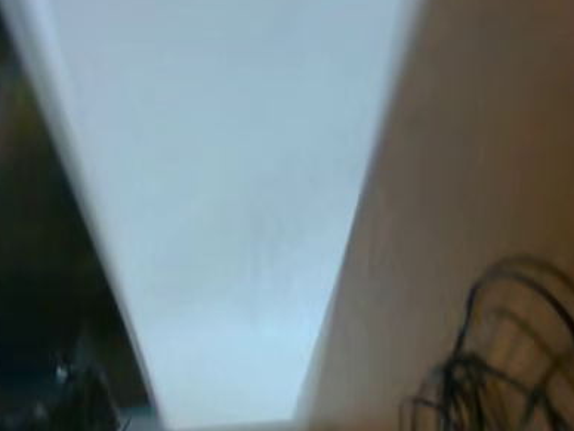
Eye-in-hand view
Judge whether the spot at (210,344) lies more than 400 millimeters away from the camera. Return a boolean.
true
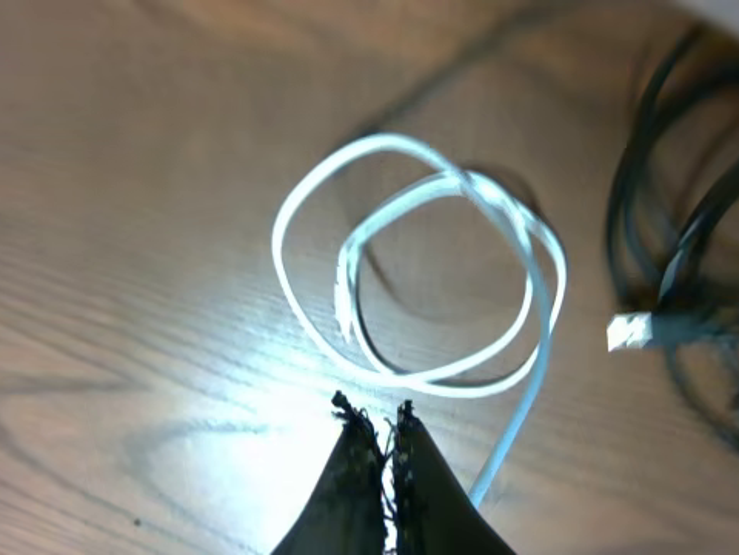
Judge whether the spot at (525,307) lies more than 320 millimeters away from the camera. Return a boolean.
false
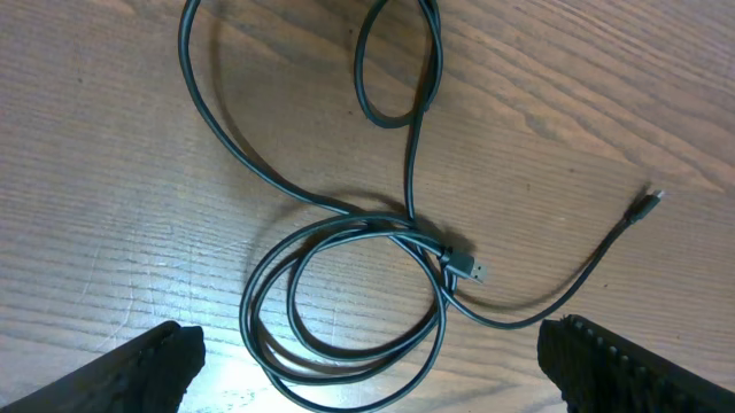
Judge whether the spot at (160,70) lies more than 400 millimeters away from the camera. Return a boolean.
false
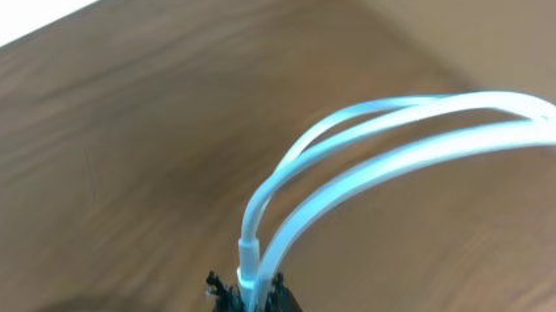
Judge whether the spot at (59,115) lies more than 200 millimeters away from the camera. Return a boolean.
true
